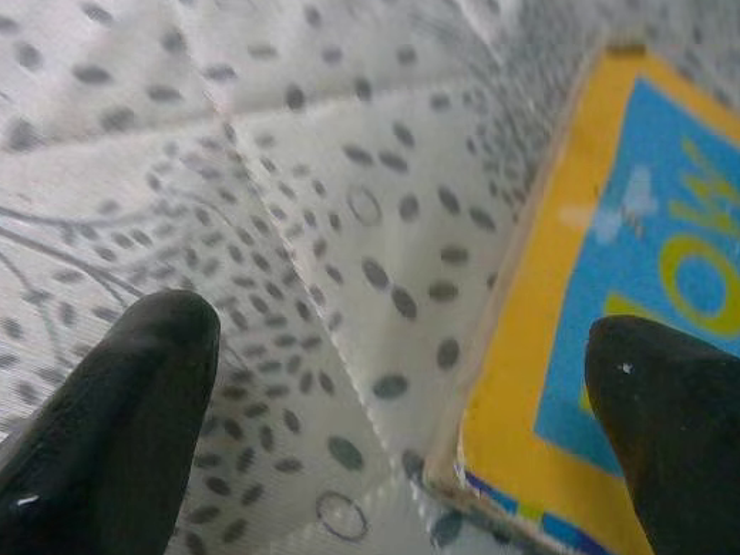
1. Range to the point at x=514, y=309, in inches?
The camera is 5.5 inches from the point at x=514, y=309.
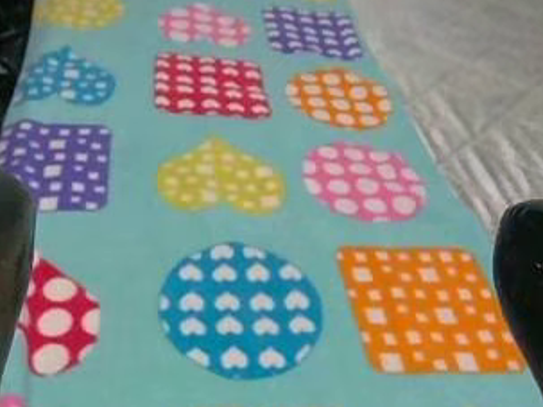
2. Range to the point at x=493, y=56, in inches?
The camera is 42.9 inches from the point at x=493, y=56.
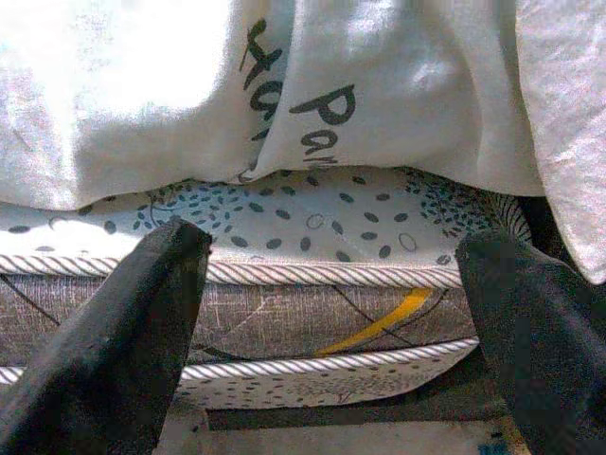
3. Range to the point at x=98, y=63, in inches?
The camera is 5.1 inches from the point at x=98, y=63.
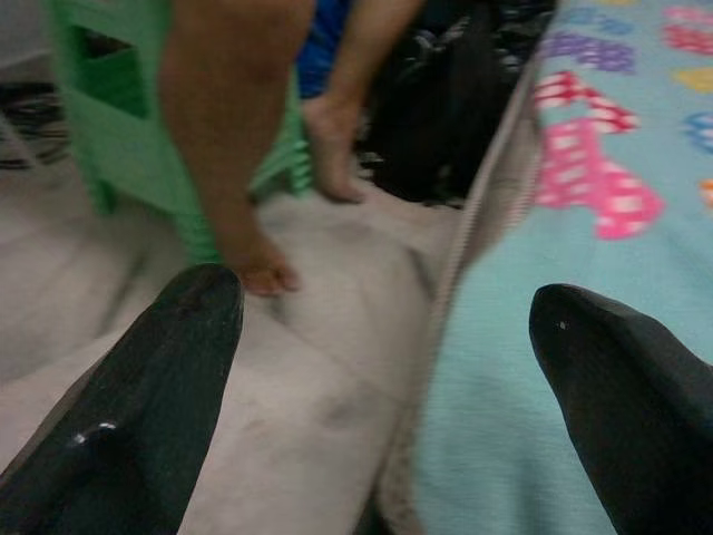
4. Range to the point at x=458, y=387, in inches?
The camera is 8.5 inches from the point at x=458, y=387.
